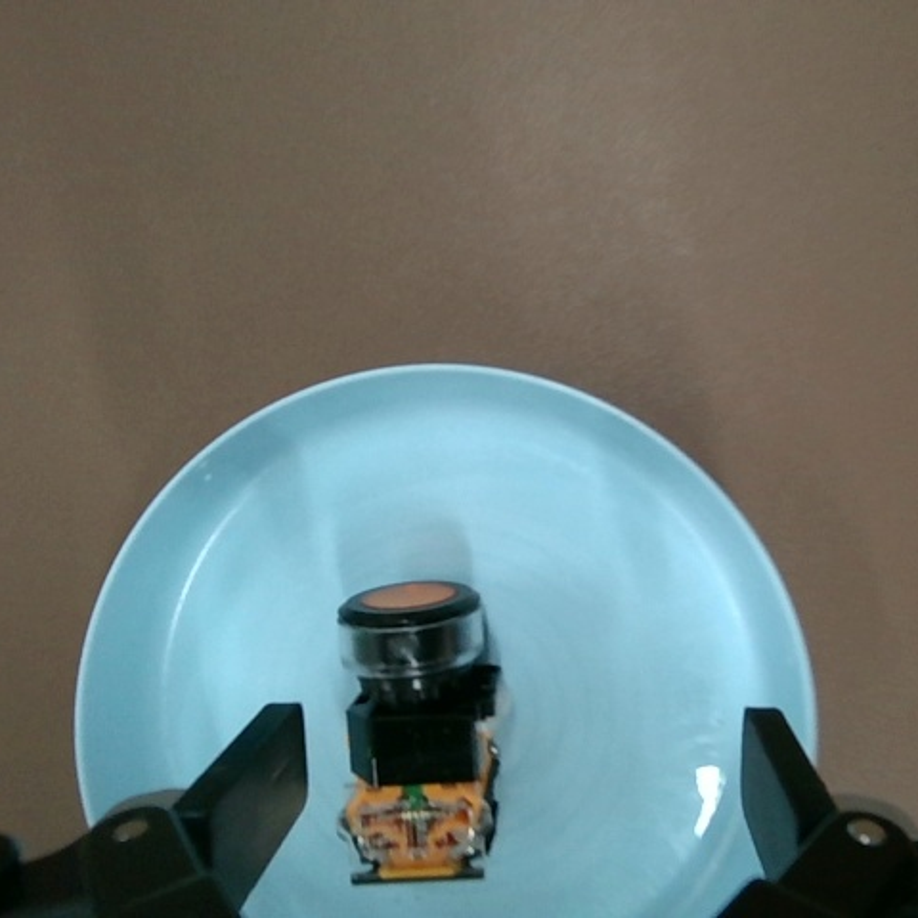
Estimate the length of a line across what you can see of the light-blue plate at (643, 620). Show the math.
Real span ≈ 18.1 cm
Edge pixels: (87, 641), (802, 641)
Span in pixels = 802 - 87 = 715 px
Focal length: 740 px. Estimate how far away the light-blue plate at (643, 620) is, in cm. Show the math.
Distance = focal length * real span / span in pixels = 740 * 18.1 / 715 = 18.7 cm
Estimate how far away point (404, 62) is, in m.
0.202
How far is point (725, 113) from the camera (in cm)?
20.2
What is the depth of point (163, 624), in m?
0.198
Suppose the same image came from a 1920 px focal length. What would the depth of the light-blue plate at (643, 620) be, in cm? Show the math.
Distance = focal length * real span / span in pixels = 1920 * 18.1 / 715 = 48.6 cm
